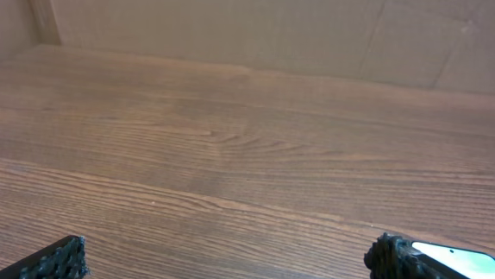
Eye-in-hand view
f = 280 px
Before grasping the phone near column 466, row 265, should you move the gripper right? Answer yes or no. yes
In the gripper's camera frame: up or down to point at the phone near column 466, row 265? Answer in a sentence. That's a move down.
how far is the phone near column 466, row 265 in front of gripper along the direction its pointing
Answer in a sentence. The phone near column 466, row 265 is 109 mm ahead.
